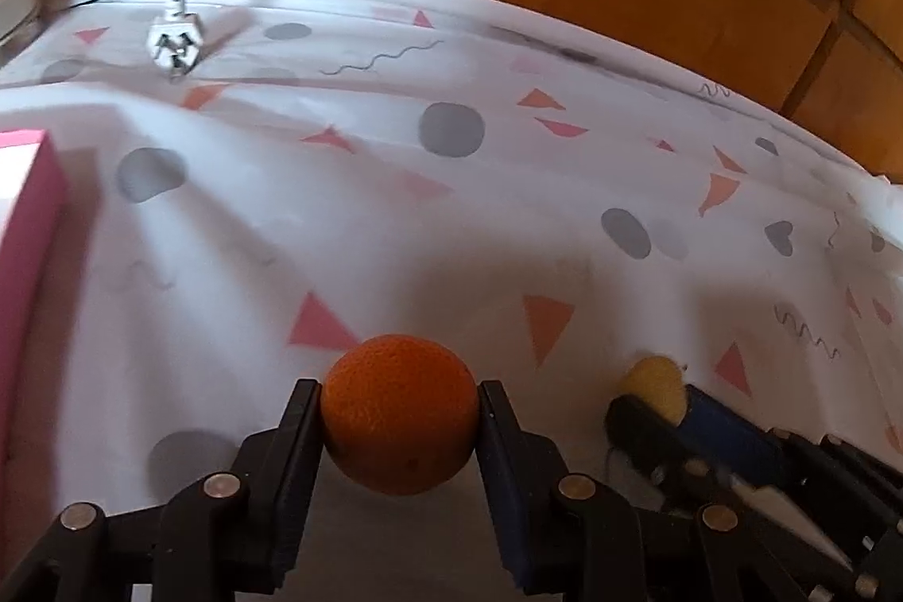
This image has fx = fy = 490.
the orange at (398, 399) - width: 35 mm
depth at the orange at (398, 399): 101 mm
